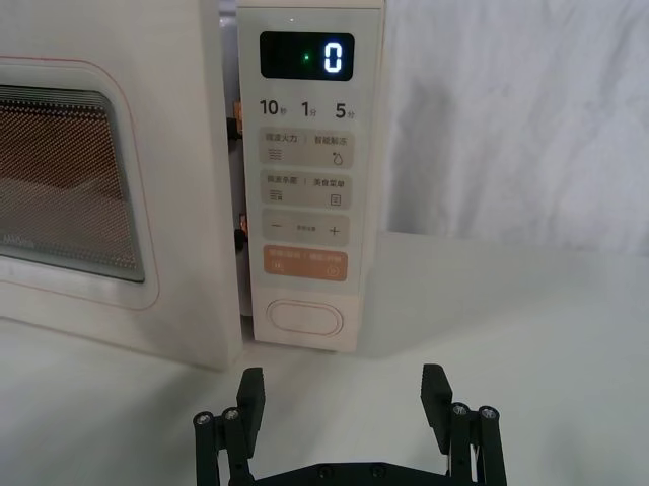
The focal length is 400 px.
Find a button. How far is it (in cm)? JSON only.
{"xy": [305, 319], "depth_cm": 29.7}
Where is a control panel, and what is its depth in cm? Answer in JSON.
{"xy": [306, 182], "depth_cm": 25.1}
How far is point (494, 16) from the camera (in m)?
0.501
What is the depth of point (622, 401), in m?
0.289
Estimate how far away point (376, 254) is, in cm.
47.7
